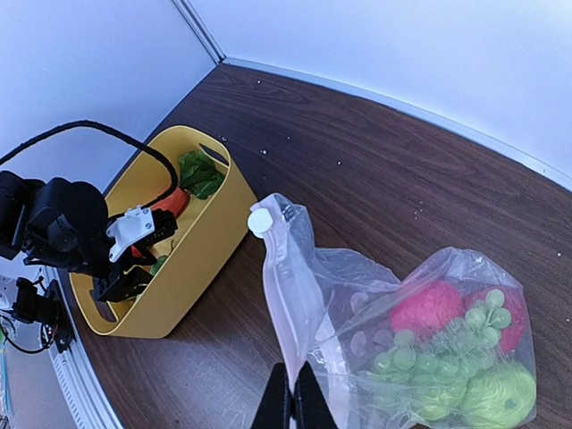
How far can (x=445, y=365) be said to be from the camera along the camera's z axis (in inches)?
9.45

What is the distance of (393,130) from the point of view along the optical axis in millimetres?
443

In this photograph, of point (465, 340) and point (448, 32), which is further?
point (448, 32)

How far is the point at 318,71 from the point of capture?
559mm

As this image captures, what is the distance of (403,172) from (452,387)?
0.286m

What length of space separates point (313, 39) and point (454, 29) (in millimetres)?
271

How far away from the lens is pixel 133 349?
428 mm

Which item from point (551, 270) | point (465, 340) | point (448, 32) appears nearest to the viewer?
point (465, 340)

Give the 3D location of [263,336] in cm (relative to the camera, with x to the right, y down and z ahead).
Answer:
(-3.5, 16.0, 37.0)

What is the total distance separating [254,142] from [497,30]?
42.7 centimetres

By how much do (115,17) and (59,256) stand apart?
0.599 meters

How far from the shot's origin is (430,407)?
0.731ft

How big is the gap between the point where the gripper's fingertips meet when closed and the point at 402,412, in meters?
0.227

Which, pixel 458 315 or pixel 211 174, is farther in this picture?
pixel 211 174

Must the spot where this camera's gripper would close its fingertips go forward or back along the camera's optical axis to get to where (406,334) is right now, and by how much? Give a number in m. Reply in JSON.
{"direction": "forward", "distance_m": 0.173}

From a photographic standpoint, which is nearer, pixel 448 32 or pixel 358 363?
pixel 358 363

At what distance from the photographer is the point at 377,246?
1.221 ft

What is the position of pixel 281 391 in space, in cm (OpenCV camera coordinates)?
(-0.2, 4.9, 7.3)

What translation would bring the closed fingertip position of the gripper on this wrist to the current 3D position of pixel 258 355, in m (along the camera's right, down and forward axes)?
(-0.042, 0.129, 0.268)

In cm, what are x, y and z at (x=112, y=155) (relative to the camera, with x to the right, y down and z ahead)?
(-46.7, -15.1, 69.1)

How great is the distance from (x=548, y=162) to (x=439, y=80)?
205 mm

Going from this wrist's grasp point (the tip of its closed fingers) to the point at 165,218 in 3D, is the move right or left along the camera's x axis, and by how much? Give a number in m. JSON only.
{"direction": "left", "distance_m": 0.149}

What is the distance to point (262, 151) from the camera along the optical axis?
0.519 m

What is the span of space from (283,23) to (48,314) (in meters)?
0.781

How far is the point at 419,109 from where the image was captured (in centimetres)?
44.5

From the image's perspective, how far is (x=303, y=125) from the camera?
0.513 m

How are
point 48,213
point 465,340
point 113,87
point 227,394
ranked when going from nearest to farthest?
1. point 48,213
2. point 465,340
3. point 227,394
4. point 113,87
